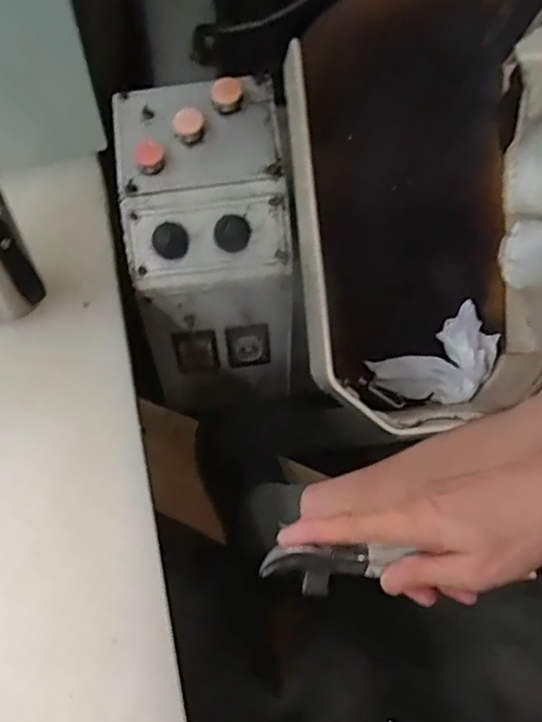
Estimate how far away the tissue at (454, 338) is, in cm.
68.0
